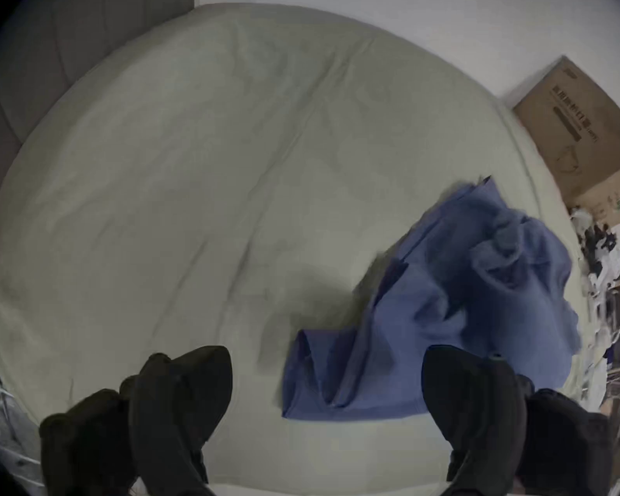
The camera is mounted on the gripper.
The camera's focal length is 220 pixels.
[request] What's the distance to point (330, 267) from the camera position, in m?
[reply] The camera is 0.153 m from point (330, 267).
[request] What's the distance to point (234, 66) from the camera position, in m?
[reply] The camera is 0.229 m from point (234, 66).
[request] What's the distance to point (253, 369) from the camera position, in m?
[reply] The camera is 0.127 m from point (253, 369).
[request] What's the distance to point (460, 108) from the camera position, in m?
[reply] The camera is 0.338 m from point (460, 108).
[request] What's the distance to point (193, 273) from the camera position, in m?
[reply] The camera is 0.135 m from point (193, 273).
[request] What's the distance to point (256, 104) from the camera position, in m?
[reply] The camera is 0.202 m from point (256, 104).
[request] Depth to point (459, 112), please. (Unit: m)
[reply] The depth is 0.323 m.
